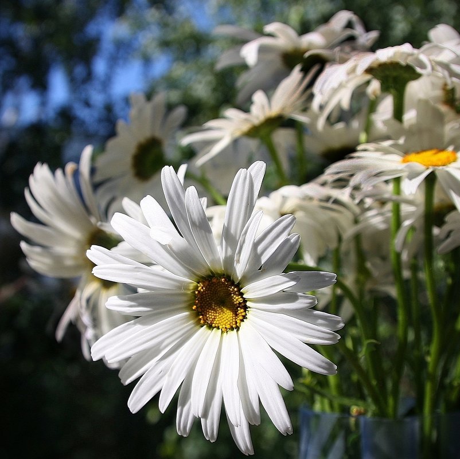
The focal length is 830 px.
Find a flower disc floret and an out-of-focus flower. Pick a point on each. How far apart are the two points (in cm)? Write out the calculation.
Flower disc floret: at (219, 303), depth ≈ 27.1 cm
Out-of-focus flower: at (71, 244), depth ≈ 33.9 cm
Offset across the image ≈ 6.4 cm
Depth offset = 33.9 - 27.1 = 6.8 cm
Straight-line distance = √(offset across the image² + depth offset²) = √(6.4² + 6.8²) = 9.3 cm
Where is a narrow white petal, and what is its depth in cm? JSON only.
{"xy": [143, 277], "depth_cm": 25.5}
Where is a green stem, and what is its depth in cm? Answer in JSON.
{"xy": [436, 324], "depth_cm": 31.3}
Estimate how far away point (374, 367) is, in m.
0.32
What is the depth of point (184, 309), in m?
0.27
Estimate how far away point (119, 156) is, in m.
0.39
